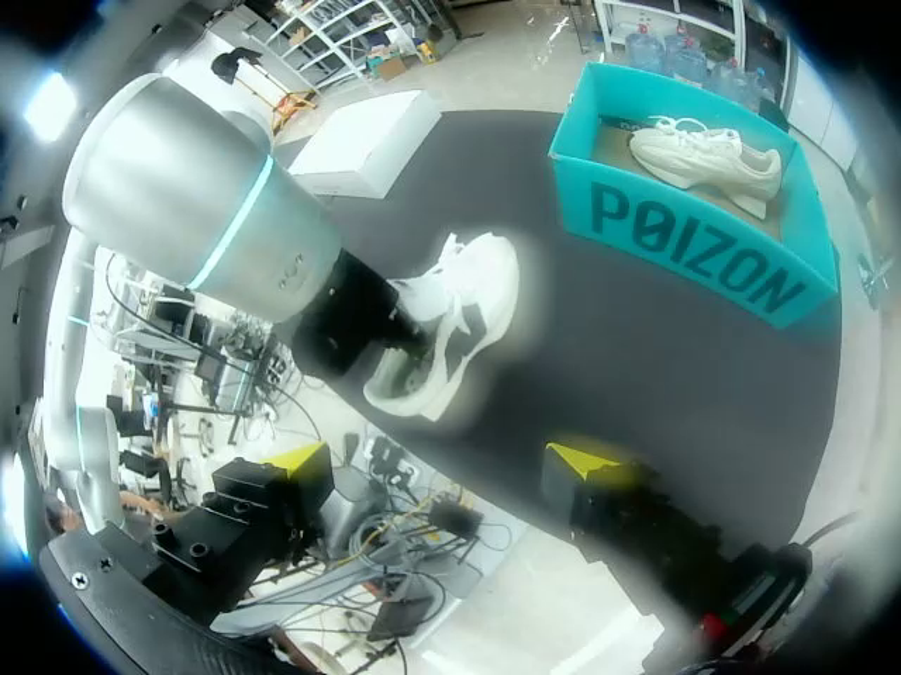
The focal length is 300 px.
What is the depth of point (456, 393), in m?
0.42
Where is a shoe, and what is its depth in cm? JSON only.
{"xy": [465, 298], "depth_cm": 36.3}
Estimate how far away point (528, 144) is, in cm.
46.5
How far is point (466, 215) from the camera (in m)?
0.48
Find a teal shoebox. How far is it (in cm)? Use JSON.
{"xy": [668, 214], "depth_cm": 23.4}
